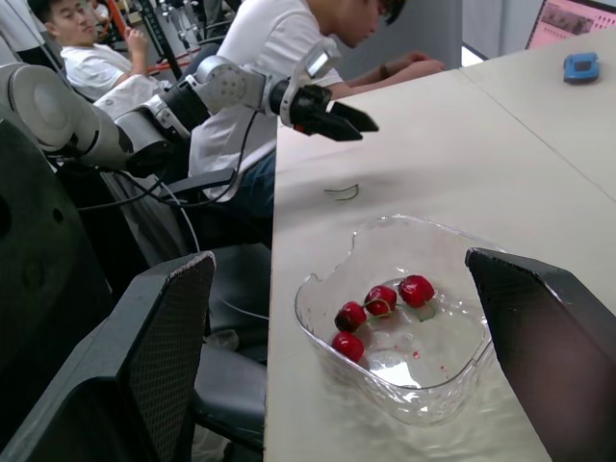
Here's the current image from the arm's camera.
So how far away from us is the bowl at (404,332) in this picture? A rough figure will do. Use a full sentence. In camera coordinates, the bowl at (404,332) has a depth of 341 mm.
Depth order question: does pixel (501,307) come after pixel (448,438) going away from the camera? no
Camera distance of pixel (555,78)? A rough figure will do. Use a full sentence. Pixel (555,78) appears at a camera distance of 634 mm.
Pick the farther one: pixel (292,18) or pixel (299,389). Use a full sentence. For pixel (292,18) versus pixel (299,389), the deeper object is pixel (292,18).
Could you estimate how far pixel (421,269) is from the camera? A rough figure will do. Use a full sentence. The camera is separated from pixel (421,269) by 379 mm.
